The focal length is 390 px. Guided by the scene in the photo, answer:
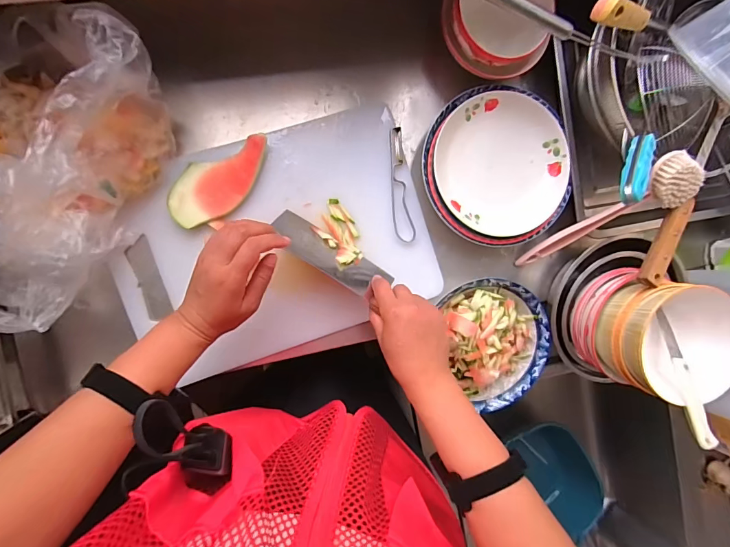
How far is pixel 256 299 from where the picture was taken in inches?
16.16

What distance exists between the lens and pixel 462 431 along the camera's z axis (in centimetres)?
40.0

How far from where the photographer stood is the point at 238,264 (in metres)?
0.38

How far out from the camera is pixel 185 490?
1.284ft

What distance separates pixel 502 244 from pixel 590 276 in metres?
0.14

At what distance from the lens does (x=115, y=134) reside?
47.1 centimetres

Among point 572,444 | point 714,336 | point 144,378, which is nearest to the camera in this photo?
point 144,378

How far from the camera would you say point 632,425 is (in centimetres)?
78.0

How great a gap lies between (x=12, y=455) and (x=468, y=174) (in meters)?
0.56

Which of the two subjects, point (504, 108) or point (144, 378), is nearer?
point (144, 378)

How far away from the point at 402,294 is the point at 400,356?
0.07m

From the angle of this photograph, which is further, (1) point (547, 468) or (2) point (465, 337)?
(1) point (547, 468)

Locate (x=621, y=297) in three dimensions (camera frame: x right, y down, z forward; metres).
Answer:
(0.341, 0.032, 0.515)

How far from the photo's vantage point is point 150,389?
363 millimetres

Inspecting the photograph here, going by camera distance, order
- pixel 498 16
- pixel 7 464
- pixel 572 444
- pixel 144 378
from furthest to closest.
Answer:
pixel 572 444, pixel 498 16, pixel 144 378, pixel 7 464

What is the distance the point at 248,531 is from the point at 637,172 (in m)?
0.51

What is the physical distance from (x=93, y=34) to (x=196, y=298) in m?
0.27

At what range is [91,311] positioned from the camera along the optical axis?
1.830ft

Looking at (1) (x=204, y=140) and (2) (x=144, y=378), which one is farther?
(1) (x=204, y=140)

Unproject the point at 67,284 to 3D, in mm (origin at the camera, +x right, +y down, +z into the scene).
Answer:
(-355, 14, 461)

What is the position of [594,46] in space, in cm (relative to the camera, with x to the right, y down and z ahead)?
(28.9, -28.6, 48.7)

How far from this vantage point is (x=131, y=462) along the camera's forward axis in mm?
429

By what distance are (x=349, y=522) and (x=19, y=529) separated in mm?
241
